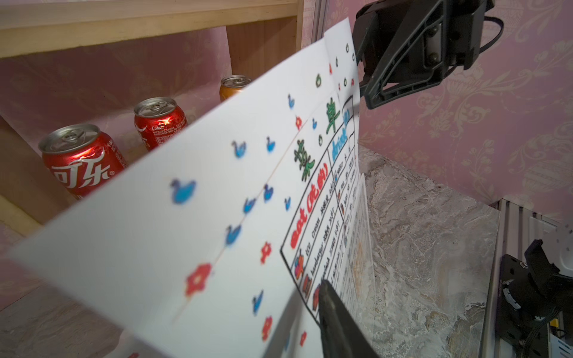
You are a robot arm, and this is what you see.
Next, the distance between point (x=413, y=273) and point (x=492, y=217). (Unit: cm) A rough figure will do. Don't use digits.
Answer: Thirty-four centimetres
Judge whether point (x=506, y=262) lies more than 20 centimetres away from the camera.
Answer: Yes
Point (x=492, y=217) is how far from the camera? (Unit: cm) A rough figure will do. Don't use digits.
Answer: Fifty-seven centimetres
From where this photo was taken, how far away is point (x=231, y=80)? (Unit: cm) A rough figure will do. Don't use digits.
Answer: Thirty-five centimetres
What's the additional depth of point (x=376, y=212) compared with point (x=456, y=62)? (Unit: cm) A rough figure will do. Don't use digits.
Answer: Forty centimetres
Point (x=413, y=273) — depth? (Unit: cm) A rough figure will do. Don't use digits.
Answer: Forty-six centimetres
